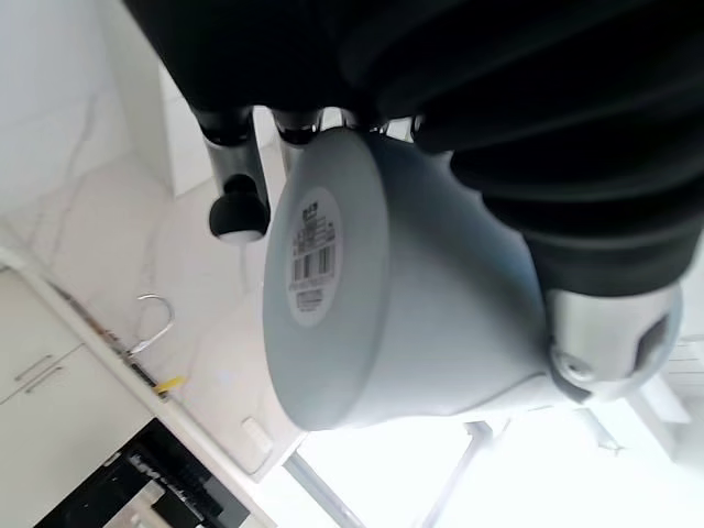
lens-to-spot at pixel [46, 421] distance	114.7cm
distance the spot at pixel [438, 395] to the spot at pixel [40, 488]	158.9cm
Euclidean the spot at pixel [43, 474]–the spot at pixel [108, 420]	22.7cm
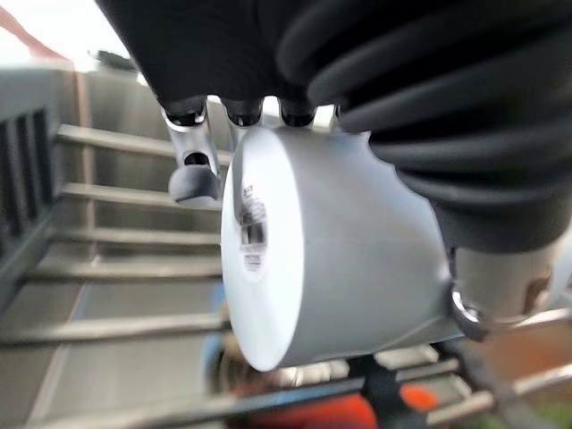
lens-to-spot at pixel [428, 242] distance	8.7cm
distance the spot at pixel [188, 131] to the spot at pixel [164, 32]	6.2cm
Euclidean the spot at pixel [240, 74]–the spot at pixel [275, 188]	3.4cm
